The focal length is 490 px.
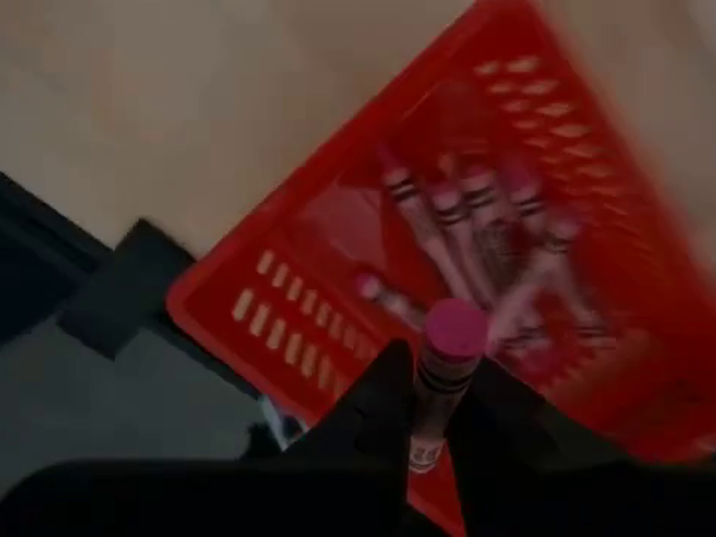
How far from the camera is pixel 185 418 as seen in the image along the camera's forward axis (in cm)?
21.1

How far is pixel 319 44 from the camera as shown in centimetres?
14.7

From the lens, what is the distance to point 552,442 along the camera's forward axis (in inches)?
2.37

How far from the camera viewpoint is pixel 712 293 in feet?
0.414

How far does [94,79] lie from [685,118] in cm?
18.8

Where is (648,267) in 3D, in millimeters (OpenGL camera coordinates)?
(89, 0, -144)

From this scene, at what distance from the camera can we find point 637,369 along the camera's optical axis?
17.4 cm

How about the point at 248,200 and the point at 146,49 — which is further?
the point at 248,200

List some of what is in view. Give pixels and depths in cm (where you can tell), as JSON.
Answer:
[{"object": "red tray", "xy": [495, 255], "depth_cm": 16.6}, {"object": "pink crayon", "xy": [442, 372]}]

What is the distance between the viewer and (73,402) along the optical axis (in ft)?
0.684

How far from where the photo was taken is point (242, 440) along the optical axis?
0.217 meters

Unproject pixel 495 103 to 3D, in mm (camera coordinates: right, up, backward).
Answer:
(42, 50, -145)

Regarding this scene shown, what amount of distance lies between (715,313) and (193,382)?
185 mm

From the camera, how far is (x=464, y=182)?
0.513ft

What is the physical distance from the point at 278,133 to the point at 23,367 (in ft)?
0.472

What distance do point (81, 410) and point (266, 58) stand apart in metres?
0.165

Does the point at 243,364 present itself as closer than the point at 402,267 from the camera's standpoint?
Yes
